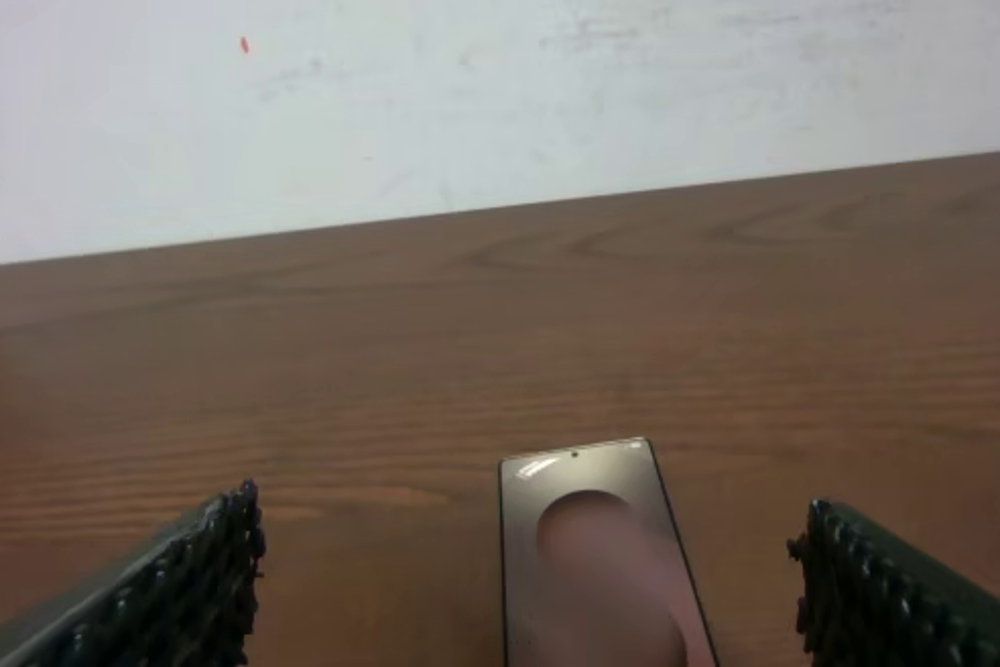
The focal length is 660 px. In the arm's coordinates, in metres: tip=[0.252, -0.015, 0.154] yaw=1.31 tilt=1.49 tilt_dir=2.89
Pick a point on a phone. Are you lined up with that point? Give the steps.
Phone: pixel (600, 588)
Where the gripper would land if it went straight down: below the image
Offset right in the image: about 0.009 m
Offset up in the image: about 0.104 m
Image right, in the arm's axes = (cos(yaw), sin(yaw)) = (cos(1.31), sin(1.31)) = (0.258, 0.966)
Image up, in the arm's axes = (-sin(yaw), cos(yaw)) = (-0.966, 0.258)
Move = offset right * image right + offset up * image up = 0.009 * (0.258, 0.966) + 0.104 * (-0.966, 0.258) = (-0.098, 0.036) m
Target = tip + move = (0.252, -0.015) + (-0.098, 0.036) = (0.154, 0.021) m
Length of the move = sqrt((-0.098)^2 + 0.036^2) = 0.104 m
Lined up (within 0.02 m)? 0.104 >= 0.02, so no
